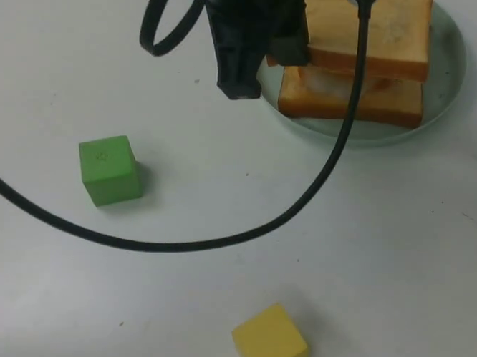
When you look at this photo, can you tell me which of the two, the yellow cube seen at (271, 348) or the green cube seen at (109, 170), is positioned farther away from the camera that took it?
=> green cube
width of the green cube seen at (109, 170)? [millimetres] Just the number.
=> 38
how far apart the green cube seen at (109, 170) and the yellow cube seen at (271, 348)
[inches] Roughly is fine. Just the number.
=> 7
